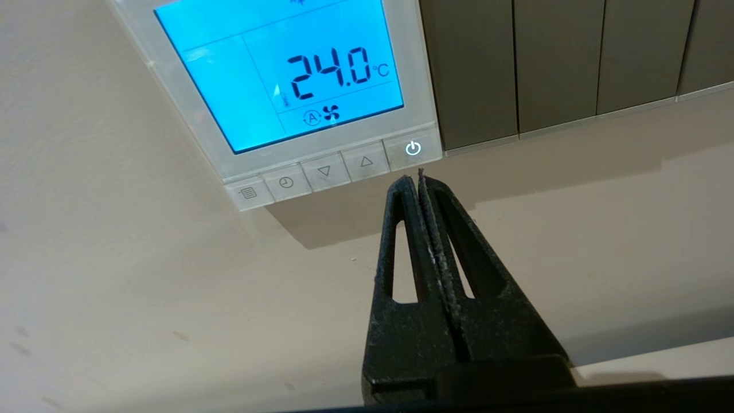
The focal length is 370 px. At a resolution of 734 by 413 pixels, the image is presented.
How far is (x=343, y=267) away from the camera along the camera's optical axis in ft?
0.643

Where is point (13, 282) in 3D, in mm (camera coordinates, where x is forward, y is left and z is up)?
(185, 181, -37)

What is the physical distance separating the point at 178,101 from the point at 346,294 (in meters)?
0.133

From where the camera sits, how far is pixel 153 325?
0.215m

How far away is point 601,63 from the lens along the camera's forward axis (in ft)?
0.399

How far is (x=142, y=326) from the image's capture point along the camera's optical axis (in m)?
0.214

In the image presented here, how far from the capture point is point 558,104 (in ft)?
0.424

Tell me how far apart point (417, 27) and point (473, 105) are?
0.110 ft

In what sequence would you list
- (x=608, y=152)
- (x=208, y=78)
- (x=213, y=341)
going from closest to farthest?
1. (x=208, y=78)
2. (x=608, y=152)
3. (x=213, y=341)

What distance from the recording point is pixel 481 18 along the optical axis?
4.42 inches

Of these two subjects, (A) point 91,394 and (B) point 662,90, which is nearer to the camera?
(B) point 662,90

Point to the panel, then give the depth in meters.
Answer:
[286, 75], 0.117 meters

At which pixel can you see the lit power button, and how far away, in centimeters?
(412, 149), 13.6 centimeters

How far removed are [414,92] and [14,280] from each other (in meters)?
0.218

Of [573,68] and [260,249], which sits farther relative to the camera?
[260,249]

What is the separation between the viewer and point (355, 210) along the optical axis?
17.3 cm

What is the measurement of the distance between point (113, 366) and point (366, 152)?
0.756 feet

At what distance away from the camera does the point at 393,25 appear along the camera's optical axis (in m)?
0.110

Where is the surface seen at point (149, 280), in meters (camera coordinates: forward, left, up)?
(0.191, 0.115, -0.037)
